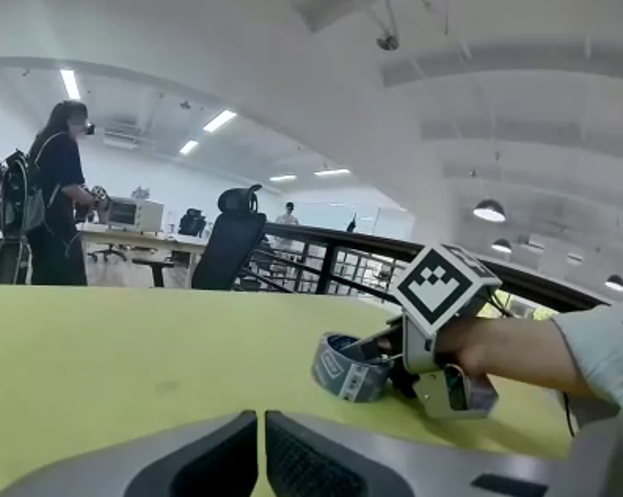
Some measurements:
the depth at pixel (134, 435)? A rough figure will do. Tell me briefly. 103 mm, roughly.
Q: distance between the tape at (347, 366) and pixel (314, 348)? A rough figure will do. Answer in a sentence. The distance is about 136 mm.
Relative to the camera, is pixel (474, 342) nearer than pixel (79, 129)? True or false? True.
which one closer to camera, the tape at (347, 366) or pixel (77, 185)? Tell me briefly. the tape at (347, 366)
